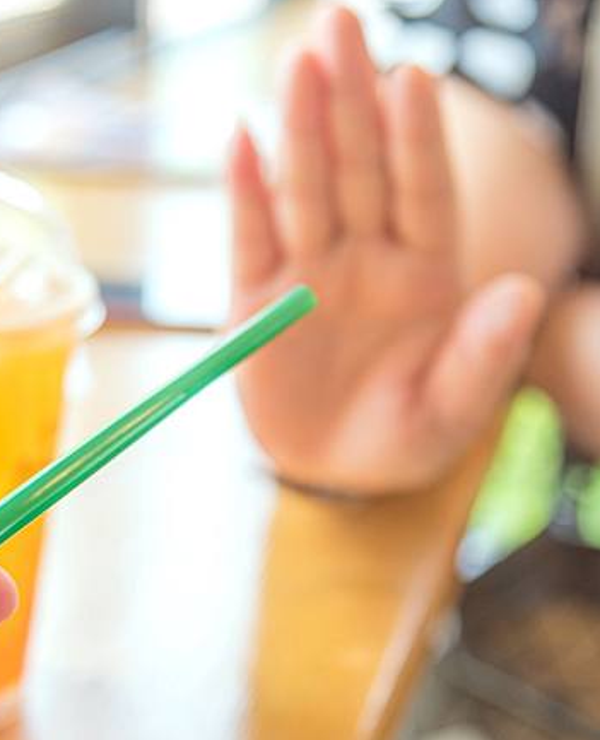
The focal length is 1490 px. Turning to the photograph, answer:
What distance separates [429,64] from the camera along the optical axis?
1.26 m

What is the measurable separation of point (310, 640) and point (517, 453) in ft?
6.04

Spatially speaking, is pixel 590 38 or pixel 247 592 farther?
pixel 590 38

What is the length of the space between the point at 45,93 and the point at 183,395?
148 cm

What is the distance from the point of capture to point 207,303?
1054mm

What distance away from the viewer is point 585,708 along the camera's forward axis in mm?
885

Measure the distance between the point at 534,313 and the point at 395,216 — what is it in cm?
12

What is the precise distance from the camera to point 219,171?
58.0 inches

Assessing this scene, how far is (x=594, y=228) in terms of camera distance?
3.95ft

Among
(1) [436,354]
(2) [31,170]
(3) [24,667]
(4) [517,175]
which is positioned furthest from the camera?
(2) [31,170]

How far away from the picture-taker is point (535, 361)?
1060 millimetres

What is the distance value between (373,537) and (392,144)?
0.21m

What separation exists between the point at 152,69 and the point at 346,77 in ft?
4.96

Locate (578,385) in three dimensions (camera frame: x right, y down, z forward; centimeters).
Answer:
(19, 1, 104)

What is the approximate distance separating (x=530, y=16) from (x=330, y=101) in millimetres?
492

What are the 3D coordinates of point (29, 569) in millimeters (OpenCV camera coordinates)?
(-102, 76, 560)

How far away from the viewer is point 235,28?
9.69 feet

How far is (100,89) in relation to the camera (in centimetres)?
195

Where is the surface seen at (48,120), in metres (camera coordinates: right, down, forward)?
(-0.27, -0.27, 1.62)

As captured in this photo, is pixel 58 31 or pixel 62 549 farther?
pixel 58 31

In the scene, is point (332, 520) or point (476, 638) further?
point (476, 638)

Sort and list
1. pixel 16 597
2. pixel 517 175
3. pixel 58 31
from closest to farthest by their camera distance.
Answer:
pixel 16 597
pixel 517 175
pixel 58 31

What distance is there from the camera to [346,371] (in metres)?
0.81
